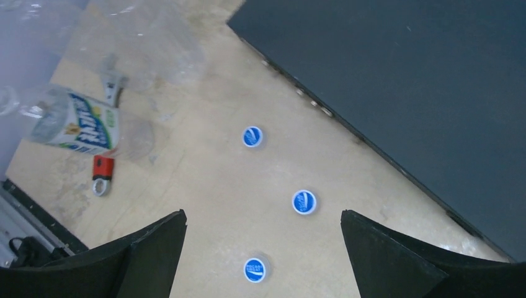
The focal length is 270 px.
Q: A guess about which side of the labelled bottle located at (61, 119) the blue-topped white cap located at (304, 198) is on turned out incorrect. Which side was guessed, left or right?
A: left
Q: Treating the picture as a map oriented with north at the top, which is further south: the labelled bottle located at (61, 119) or the blue-topped white cap located at (304, 198)?
A: the blue-topped white cap
Q: In which direction, leftward or rightward from the camera, would a sideways sweep of the blue cap located at (254, 268) bring it into contact with the labelled bottle located at (61, 119)?
A: leftward
